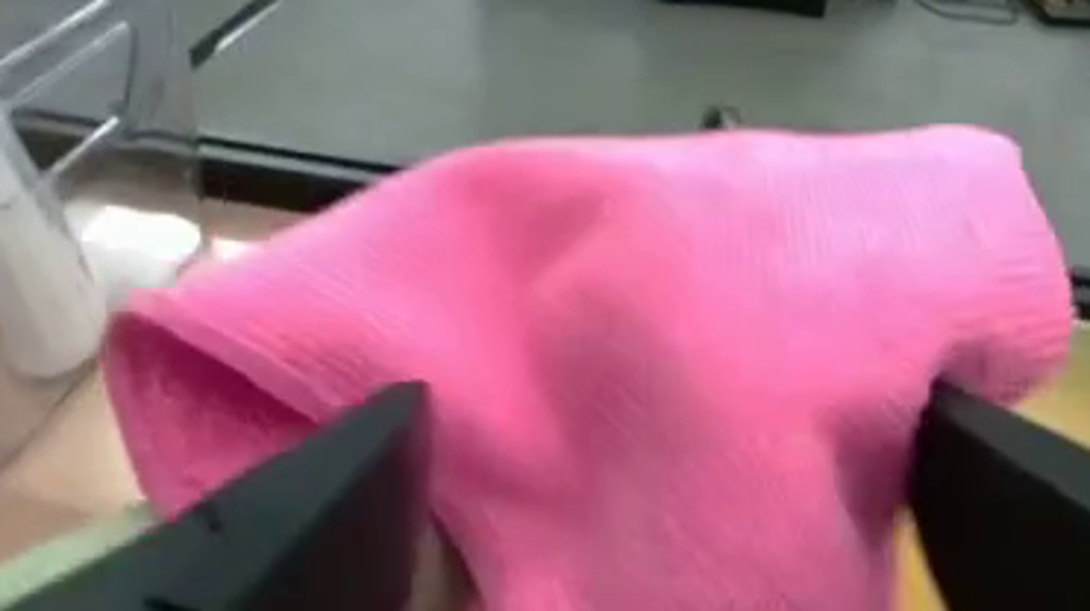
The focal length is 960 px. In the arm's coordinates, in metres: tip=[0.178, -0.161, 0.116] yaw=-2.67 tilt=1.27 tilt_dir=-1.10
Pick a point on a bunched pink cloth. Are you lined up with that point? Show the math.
Bunched pink cloth: at (630, 362)
Where the gripper would land, going straight down: (686, 427)
Error right in the image: about -0.007 m
Error up in the image: about 0.000 m
Image right, in the arm's axes = (cos(yaw), sin(yaw)) = (cos(-2.67), sin(-2.67)) = (-0.891, -0.454)
Image up, in the arm's axes = (-sin(yaw), cos(yaw)) = (0.454, -0.891)
Move = error right * image right + error up * image up = -0.007 * (-0.891, -0.454) + 0.000 * (0.454, -0.891) = (0.006, 0.003) m
New position = tip + move = (0.178, -0.161) + (0.006, 0.003) = (0.184, -0.158) m
Length of the move = sqrt(0.006^2 + 0.003^2) = 0.007 m
Lined up (within 0.02 m)? 0.007 < 0.02, so yes
